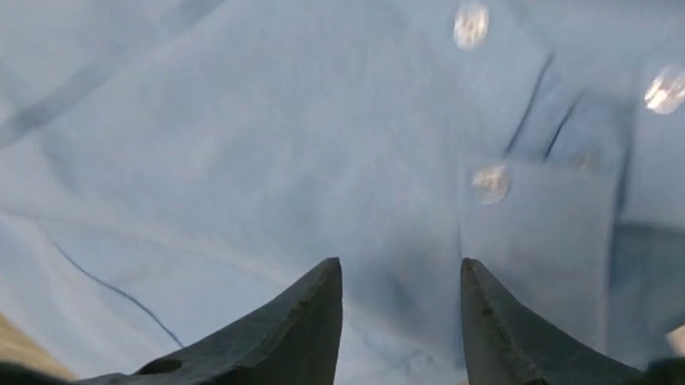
If this photo were placed immediately to the right of another photo, would the buttons @ (473, 23) be closer to the join than to this photo's outer edge? -> No.
Which half of the frame is the worse place to drop a tool that must not touch the buttons @ (473, 23), right or left? -> Right.
